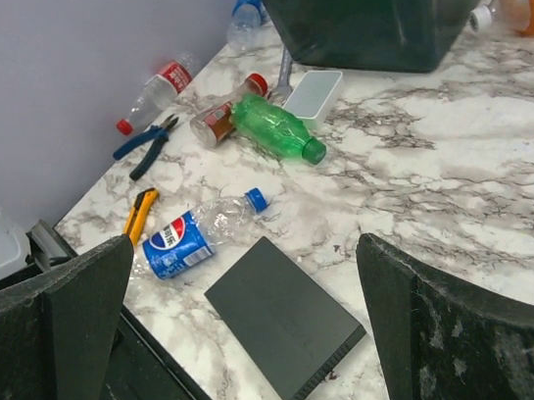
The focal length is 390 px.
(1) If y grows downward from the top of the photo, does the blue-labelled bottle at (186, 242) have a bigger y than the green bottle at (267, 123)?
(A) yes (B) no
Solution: (A) yes
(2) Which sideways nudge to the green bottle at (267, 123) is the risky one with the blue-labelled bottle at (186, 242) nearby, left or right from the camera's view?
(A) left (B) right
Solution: (A) left
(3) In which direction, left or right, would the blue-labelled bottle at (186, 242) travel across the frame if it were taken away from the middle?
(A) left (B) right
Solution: (A) left
